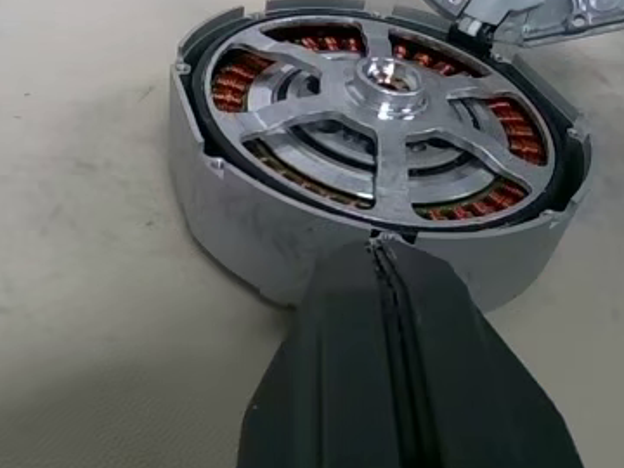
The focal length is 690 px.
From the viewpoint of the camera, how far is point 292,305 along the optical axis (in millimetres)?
129

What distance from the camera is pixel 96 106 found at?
0.169 meters

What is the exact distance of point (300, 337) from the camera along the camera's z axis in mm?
75

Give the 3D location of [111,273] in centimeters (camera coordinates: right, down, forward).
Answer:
(-3.8, 0.7, 13.1)

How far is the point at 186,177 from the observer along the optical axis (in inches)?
5.18

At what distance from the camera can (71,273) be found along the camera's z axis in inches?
5.09

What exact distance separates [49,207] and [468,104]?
3.56 inches

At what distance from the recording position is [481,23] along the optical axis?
0.154 m

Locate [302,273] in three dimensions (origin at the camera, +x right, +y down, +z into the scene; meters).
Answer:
(-0.002, 0.007, 0.119)

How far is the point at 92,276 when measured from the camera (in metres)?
0.129

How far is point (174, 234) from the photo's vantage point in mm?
141

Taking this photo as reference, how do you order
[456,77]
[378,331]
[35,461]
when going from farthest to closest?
[456,77]
[35,461]
[378,331]

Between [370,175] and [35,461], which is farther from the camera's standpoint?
[370,175]

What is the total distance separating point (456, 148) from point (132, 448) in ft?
0.266

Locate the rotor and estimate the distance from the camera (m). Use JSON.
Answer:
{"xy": [382, 123], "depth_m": 0.134}

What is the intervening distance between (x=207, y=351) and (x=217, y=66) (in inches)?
2.34

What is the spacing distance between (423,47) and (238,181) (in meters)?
0.068

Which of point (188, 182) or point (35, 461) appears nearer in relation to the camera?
point (35, 461)

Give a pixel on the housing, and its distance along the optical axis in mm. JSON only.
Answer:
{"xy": [264, 264], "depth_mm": 124}
